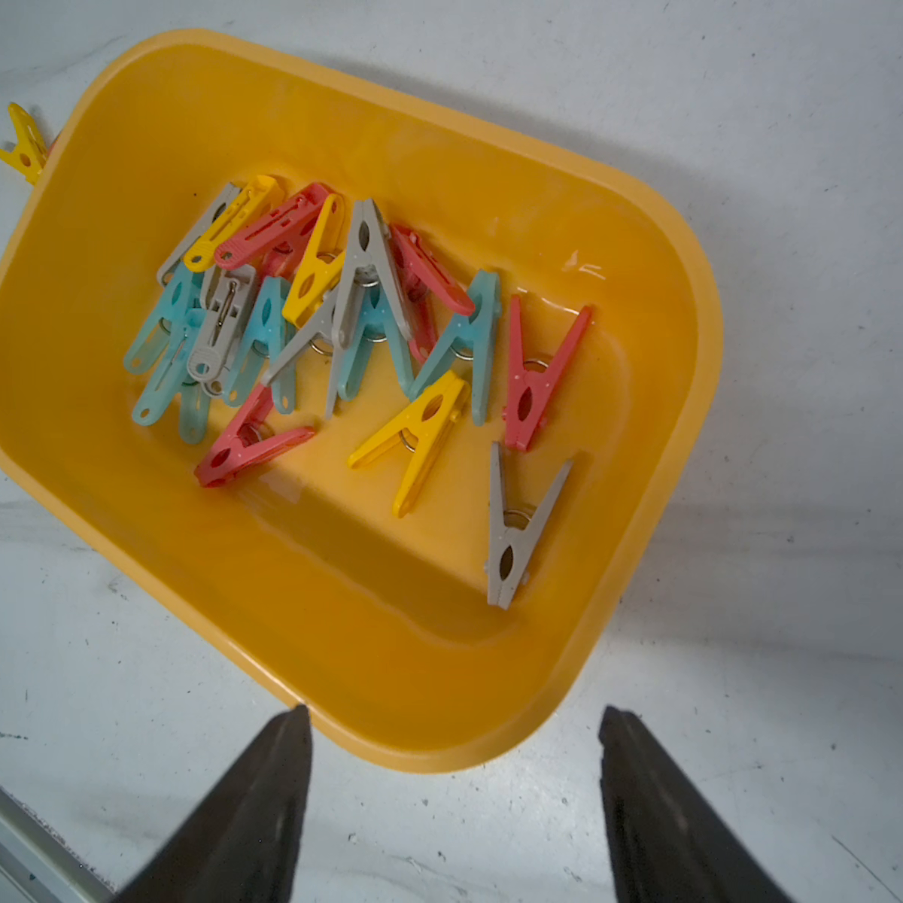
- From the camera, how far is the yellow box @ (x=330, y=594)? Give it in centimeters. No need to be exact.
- Looks like 20 centimeters.
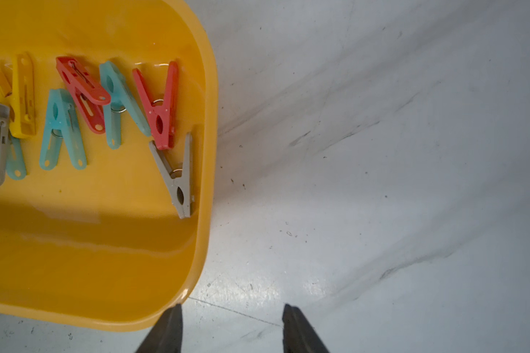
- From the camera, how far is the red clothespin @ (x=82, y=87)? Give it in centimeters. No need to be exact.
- Looks like 17 centimeters.
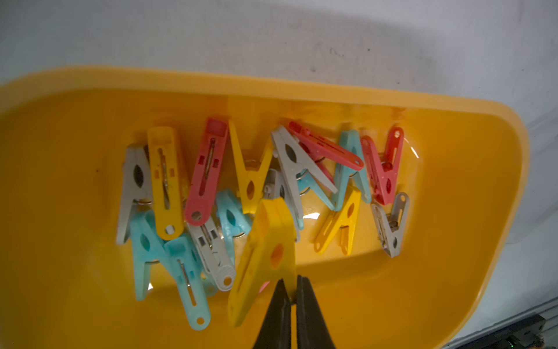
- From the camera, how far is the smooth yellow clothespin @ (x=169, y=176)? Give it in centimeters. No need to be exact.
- Looks like 10 centimeters.
